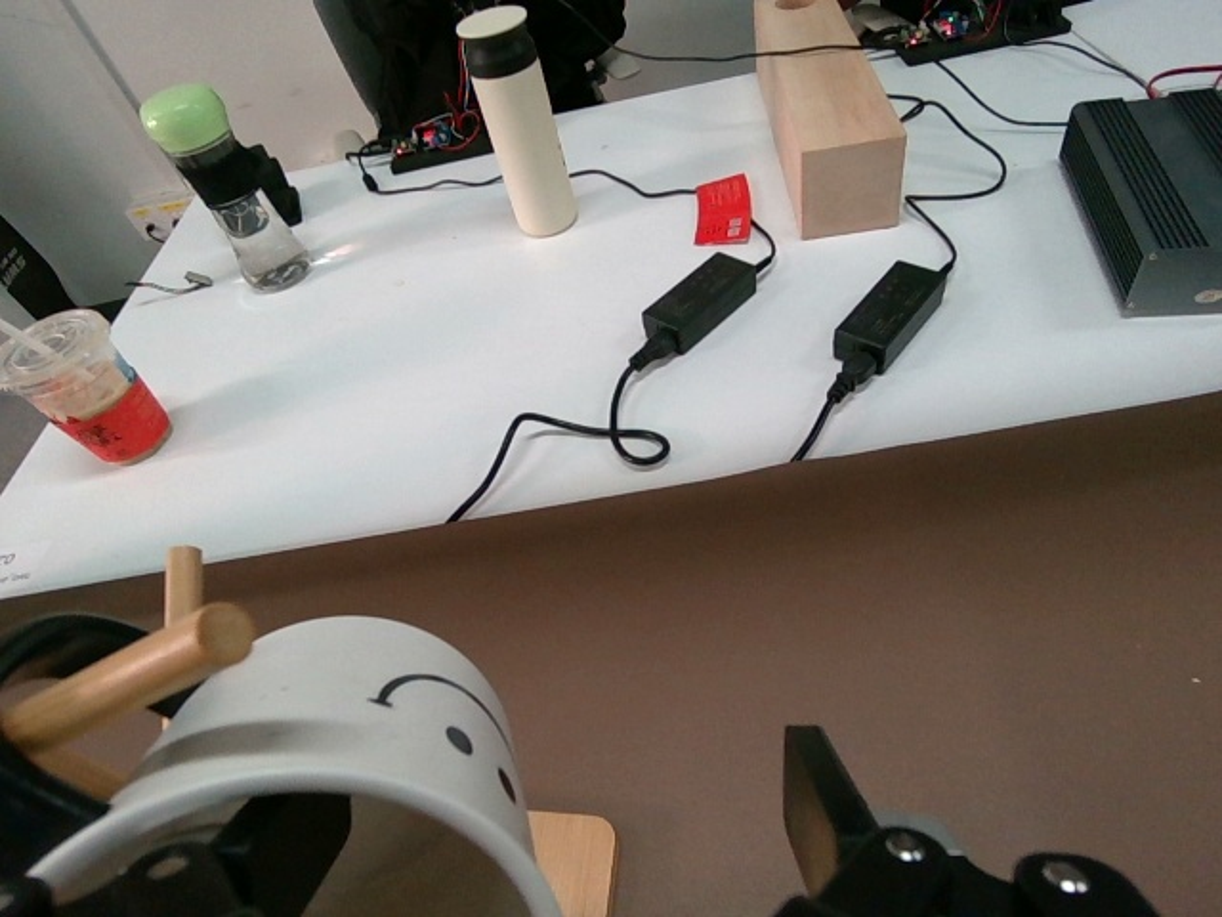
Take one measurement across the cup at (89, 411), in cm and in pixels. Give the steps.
Real span ~ 13.6 cm
Edges: (34, 325), (123, 462)
Span in the image = sqrt((123 - 34)**2 + (462 - 325)**2) = 163 px
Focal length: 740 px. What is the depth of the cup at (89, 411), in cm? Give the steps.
Distance = focal length * real span / span in the image = 740 * 13.6 / 163 = 61.7 cm
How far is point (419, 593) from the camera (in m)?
0.523
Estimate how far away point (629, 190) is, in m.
0.845
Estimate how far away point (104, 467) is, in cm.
68.6
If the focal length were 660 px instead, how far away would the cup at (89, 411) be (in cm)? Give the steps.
Distance = focal length * real span / span in the image = 660 * 13.6 / 163 = 55.1 cm
